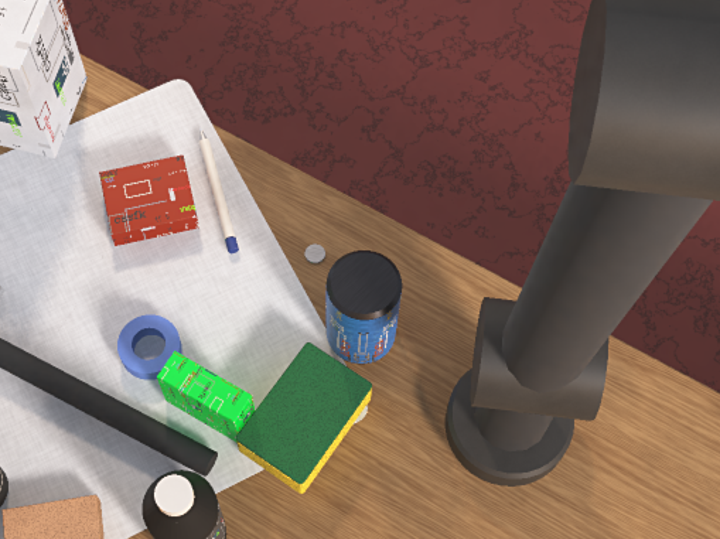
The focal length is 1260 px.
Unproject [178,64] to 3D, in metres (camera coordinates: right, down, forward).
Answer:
(-0.309, -0.350, 2.131)

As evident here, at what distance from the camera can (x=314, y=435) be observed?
111.8cm

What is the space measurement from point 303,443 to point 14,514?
0.26m

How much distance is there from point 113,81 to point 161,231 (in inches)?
7.51

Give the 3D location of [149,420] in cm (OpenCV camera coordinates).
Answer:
(-19.1, 13.7, 113.6)

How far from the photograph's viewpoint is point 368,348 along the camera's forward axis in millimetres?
1146

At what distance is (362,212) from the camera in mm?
1253

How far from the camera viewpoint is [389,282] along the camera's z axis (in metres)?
1.09

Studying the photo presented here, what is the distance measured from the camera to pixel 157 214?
1.22 meters

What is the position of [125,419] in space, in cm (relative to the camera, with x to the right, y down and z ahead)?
(-21.3, 13.6, 113.4)

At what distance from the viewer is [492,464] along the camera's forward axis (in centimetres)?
111.7

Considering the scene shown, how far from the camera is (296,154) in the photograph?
2066 mm

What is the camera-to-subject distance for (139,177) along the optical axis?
1.23 m

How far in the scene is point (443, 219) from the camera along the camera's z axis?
2.02m
